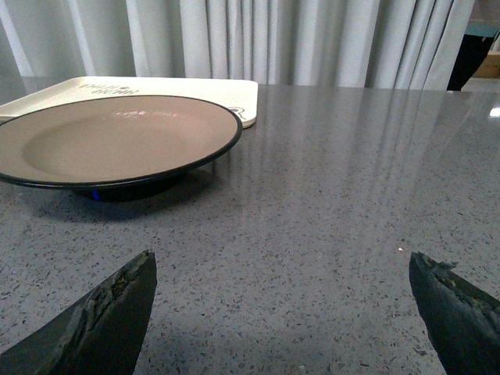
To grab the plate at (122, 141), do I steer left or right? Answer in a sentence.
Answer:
With the gripper as reference, the plate at (122, 141) sits to the left.
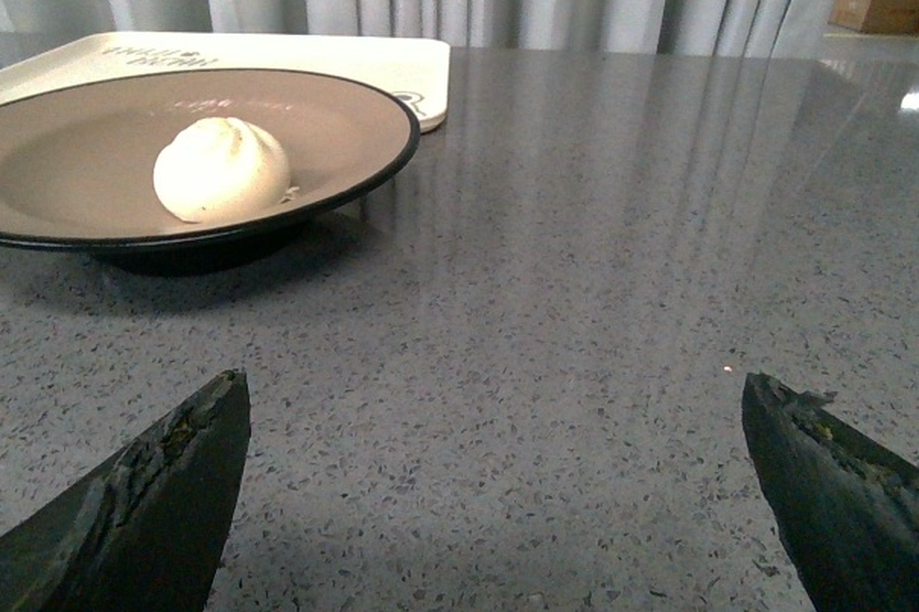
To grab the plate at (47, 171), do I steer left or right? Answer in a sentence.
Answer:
With the gripper as reference, the plate at (47, 171) sits to the left.
